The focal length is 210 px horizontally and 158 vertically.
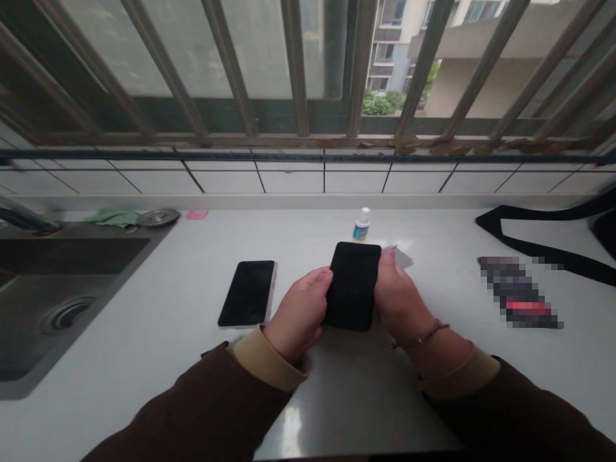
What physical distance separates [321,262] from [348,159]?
0.30m

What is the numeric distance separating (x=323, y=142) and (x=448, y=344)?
18.45 inches

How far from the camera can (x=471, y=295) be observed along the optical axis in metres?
0.33

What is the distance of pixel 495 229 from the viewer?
45.6 centimetres

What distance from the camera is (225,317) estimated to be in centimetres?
32.2

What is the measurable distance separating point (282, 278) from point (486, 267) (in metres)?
0.40

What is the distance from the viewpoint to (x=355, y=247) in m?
0.33

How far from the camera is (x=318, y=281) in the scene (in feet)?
0.95

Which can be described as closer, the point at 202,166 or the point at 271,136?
the point at 271,136

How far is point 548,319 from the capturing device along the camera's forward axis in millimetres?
272

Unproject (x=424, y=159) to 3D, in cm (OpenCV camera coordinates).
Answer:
(25.4, -20.9, 42.1)

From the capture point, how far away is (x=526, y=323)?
284mm

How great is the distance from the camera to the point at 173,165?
48.4 centimetres

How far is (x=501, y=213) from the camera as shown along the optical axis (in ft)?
1.56

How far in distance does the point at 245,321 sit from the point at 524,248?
59.0 cm

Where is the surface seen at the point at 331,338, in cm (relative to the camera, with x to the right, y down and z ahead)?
(3.4, 20.3, 28.6)

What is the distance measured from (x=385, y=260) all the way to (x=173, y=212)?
1.748ft

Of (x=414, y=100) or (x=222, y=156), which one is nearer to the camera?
(x=414, y=100)

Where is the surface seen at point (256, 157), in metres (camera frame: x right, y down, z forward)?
(-0.104, -0.206, 0.450)

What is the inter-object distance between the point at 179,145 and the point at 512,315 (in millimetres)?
729

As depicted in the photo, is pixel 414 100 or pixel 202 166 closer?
pixel 414 100
